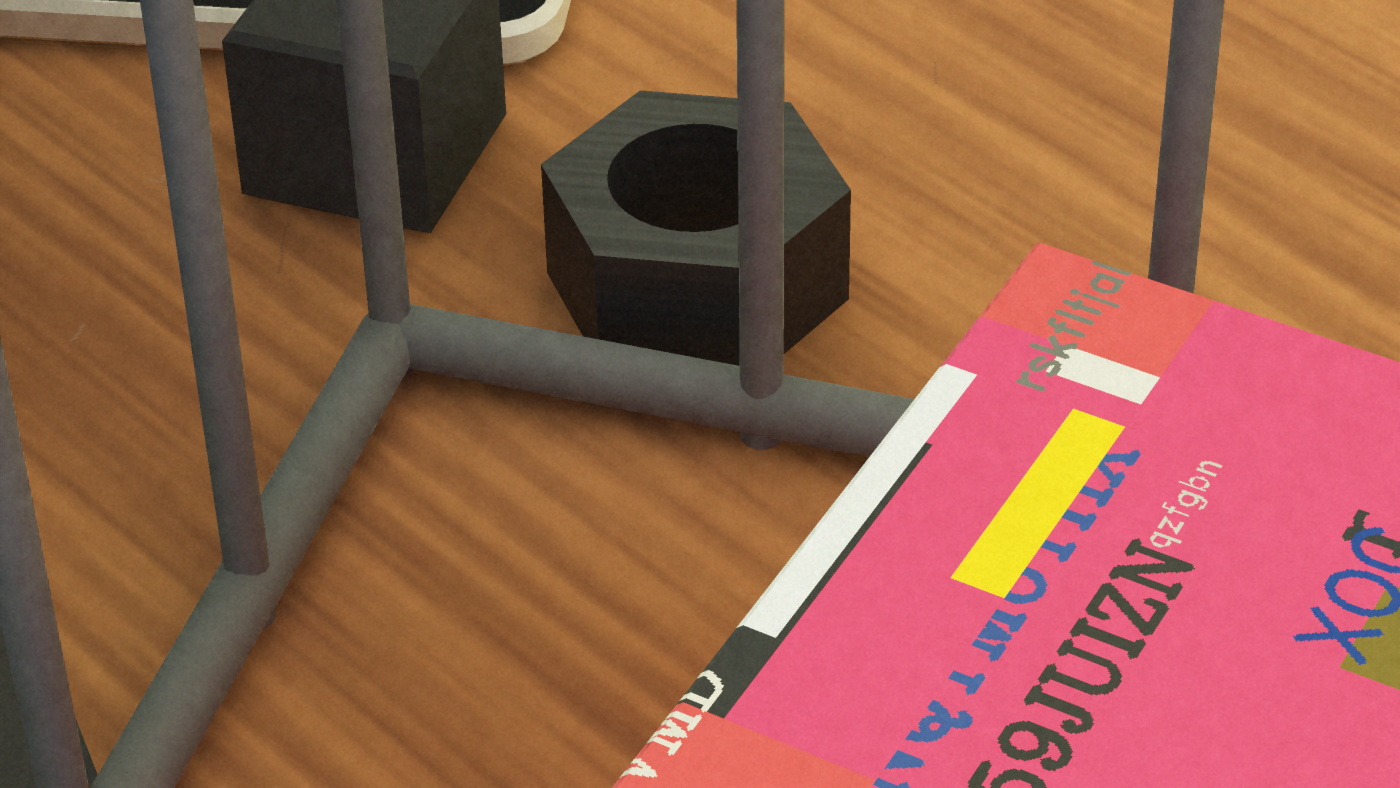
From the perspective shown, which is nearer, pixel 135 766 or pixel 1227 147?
pixel 135 766

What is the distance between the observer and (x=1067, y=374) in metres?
0.372

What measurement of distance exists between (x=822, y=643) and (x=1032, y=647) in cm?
2.1

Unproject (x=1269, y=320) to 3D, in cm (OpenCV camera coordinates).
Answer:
(6.3, -0.8, 37.9)

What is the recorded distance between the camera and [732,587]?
45.3cm

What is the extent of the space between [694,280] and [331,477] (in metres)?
0.057

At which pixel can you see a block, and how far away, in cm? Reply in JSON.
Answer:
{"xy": [312, 110], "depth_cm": 50.0}

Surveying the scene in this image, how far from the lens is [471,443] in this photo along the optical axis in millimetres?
475

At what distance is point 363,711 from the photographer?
0.437 metres

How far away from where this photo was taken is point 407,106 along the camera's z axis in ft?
1.618

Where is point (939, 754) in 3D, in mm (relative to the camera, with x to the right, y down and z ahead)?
(23, 35, 331)

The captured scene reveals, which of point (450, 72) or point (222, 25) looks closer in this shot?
point (450, 72)

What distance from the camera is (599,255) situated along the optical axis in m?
0.473

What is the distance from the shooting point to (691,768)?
330 mm

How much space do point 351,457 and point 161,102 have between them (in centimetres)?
8.4

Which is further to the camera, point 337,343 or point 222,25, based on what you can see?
point 222,25

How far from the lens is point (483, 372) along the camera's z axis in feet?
1.562

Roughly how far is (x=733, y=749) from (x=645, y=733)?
4.04 inches
